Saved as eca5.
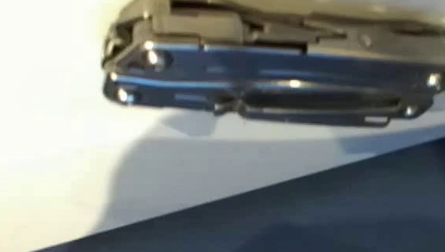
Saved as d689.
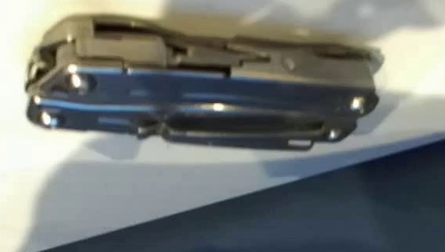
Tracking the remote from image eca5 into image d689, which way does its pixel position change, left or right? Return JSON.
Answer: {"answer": "left"}
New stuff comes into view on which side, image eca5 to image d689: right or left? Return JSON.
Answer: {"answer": "right"}
